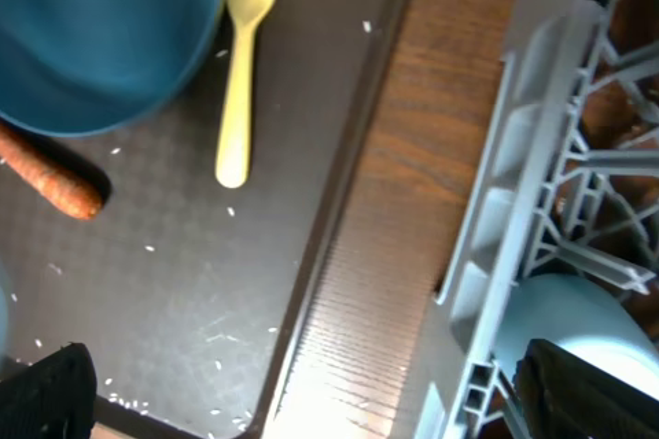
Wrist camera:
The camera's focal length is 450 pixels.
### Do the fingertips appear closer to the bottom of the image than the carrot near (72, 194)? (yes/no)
Yes.

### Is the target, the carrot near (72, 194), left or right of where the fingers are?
left

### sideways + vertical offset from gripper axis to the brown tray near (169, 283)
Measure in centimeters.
left: 9.6, then down: 11.0

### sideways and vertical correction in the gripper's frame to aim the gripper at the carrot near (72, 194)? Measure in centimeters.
left: 15.8, then down: 4.2

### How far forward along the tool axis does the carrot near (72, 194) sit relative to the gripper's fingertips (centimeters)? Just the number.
21.5

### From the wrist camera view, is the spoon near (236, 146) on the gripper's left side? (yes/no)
Yes.

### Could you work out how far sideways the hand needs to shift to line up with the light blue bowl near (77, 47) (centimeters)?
left: 16.1

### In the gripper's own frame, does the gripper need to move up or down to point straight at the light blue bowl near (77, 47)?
up

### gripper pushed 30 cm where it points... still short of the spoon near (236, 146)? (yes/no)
No.

